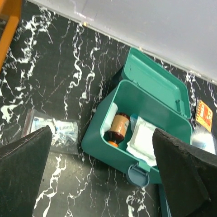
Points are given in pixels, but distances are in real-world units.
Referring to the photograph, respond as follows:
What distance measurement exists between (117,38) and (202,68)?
41.4 centimetres

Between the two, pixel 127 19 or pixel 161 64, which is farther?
pixel 161 64

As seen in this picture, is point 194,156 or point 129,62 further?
point 129,62

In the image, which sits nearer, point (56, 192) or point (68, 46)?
point (56, 192)

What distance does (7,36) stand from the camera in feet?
1.344

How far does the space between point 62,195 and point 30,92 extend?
240 mm

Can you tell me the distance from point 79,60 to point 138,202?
1.336ft

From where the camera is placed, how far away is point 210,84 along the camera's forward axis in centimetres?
79.3

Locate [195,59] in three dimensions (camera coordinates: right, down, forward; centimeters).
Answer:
(35.8, -20.2, 73.8)

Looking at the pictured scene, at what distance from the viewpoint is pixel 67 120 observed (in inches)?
16.36

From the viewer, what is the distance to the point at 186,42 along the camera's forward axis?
2.172 ft

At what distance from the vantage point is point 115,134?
1.386 ft

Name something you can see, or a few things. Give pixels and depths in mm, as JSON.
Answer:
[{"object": "medicine kit", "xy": [101, 149], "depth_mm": 343}]

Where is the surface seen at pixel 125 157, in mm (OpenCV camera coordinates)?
(32, 93, 335)

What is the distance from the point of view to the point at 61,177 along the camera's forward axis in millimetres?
370

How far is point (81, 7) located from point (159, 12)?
0.810ft

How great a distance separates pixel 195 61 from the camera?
74.9 cm

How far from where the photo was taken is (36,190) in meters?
0.116
